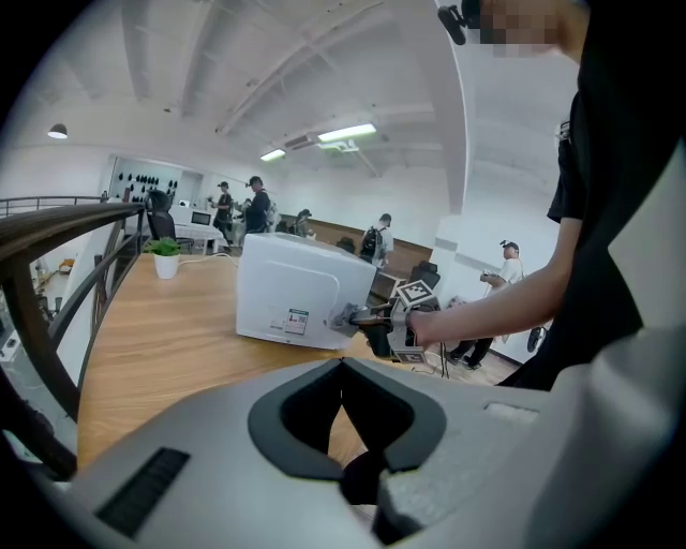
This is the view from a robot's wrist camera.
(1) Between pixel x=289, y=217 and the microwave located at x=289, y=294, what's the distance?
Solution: roughly 527 cm
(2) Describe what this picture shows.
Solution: A fisheye view over a gripper shows a large white box-shaped appliance on a wooden table, with a person in black reaching toward it and several other people in a bright white room behind.
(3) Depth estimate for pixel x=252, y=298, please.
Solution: roughly 34 cm
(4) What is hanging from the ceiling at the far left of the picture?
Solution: A dome-shaped lamp
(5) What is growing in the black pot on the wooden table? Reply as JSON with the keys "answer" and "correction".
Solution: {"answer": "a small green plant", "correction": "The pot is white, not black."}
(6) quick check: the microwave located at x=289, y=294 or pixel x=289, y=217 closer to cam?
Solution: the microwave located at x=289, y=294
